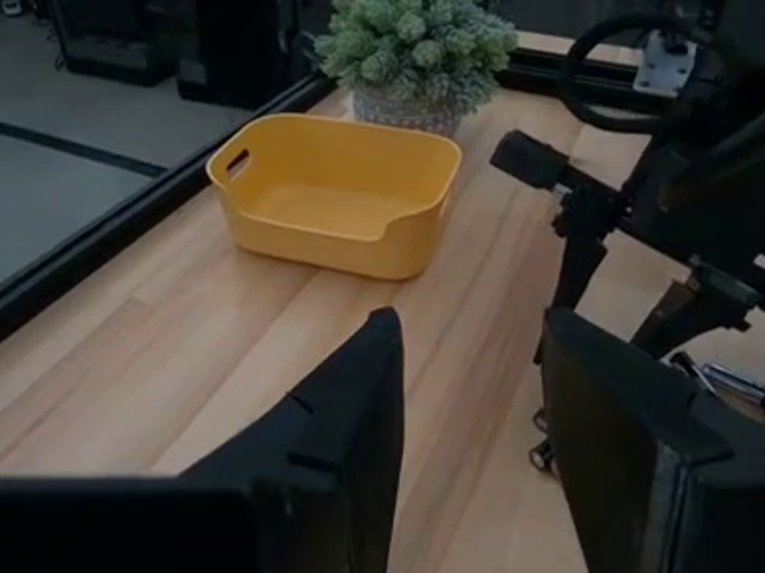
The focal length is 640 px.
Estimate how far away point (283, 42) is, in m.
2.426
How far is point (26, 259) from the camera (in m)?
1.756
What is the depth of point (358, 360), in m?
0.085
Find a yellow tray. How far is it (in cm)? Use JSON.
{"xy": [335, 184], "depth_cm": 48.0}
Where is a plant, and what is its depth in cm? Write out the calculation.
Position in the image: (414, 46)
Endpoints: (335, 7), (507, 65)
Size in pixels = √((507 - 335)² + (65 - 7)²) = 182 px
Real size ≈ 14.0 cm
Depth = focal length · real size / size in pixels = 640 · 14.0 / 182 = 49.2 cm
